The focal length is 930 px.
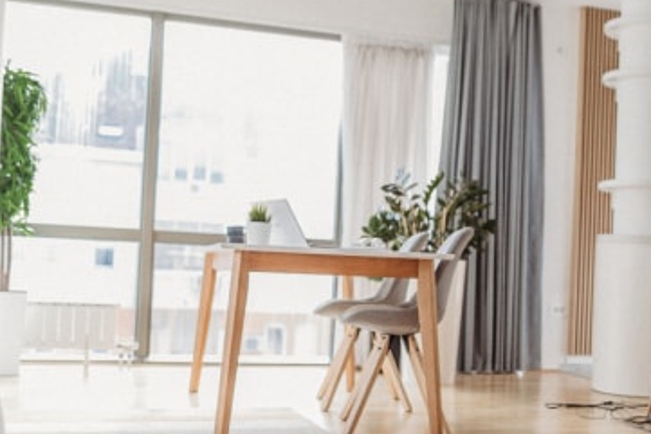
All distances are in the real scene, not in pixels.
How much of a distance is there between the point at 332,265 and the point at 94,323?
299cm

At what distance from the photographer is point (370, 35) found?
6515mm

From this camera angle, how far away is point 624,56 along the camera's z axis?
214 inches

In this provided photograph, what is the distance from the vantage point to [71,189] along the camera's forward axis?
621 cm

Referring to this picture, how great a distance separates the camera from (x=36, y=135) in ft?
20.3

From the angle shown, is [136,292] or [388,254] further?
[136,292]

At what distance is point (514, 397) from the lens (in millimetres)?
4875

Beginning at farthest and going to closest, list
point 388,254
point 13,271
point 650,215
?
1. point 13,271
2. point 650,215
3. point 388,254

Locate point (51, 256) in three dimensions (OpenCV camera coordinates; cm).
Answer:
(-175, 26, 620)

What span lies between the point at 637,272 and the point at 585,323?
164 cm

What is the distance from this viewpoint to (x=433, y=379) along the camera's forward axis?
3347 mm

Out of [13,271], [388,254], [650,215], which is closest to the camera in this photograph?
[388,254]

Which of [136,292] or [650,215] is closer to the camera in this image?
[650,215]

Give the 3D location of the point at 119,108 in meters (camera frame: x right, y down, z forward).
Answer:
(-1.35, -0.71, 6.38)

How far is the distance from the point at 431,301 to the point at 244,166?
3.38m

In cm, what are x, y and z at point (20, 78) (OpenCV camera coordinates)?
(-177, -80, 572)

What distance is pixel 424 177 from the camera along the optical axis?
6.53 m

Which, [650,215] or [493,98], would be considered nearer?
[650,215]

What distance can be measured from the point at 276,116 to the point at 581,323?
266 centimetres

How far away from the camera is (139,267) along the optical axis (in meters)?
6.27

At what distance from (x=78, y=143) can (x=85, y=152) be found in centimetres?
7

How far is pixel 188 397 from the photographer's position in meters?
4.50

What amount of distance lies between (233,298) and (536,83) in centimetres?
400
